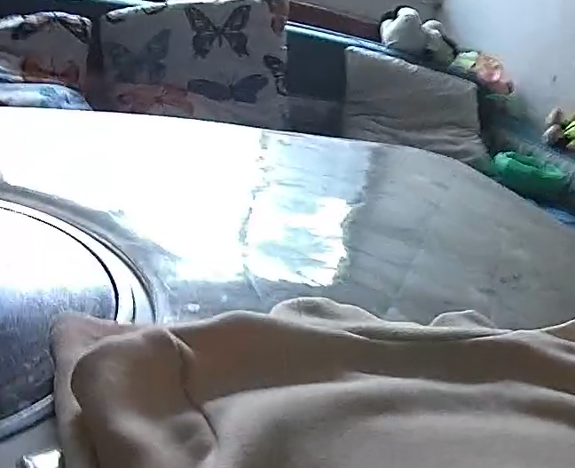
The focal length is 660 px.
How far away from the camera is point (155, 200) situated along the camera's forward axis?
0.410 metres

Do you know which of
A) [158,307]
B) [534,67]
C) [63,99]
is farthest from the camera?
[534,67]

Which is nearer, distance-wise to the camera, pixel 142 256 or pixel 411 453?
pixel 411 453

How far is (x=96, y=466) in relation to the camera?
17.5 cm

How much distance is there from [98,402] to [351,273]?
20.8cm

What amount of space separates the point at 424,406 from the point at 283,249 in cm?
16.8

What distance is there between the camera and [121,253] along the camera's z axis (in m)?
0.330

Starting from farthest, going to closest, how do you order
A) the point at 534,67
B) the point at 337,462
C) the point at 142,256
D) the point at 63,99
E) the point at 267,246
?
the point at 534,67, the point at 63,99, the point at 267,246, the point at 142,256, the point at 337,462

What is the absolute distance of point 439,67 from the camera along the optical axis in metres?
2.570

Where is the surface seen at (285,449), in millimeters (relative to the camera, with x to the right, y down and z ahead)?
(-1, 62, 183)

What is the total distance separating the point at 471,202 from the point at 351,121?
176.8cm

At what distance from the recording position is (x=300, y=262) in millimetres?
370

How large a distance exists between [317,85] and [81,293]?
7.005 ft

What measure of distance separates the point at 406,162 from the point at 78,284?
0.466 meters

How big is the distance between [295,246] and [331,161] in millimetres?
246

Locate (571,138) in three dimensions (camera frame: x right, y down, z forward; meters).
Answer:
(1.067, -0.400, 2.343)

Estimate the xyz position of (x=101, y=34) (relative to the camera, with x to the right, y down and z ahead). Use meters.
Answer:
(-0.566, -0.627, 1.907)

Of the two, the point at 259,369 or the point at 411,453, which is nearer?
the point at 411,453

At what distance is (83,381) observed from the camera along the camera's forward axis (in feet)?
0.622

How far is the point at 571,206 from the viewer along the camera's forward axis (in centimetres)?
221.1

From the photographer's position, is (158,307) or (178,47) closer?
(158,307)

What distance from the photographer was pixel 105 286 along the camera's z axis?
296mm

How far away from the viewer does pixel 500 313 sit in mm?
381
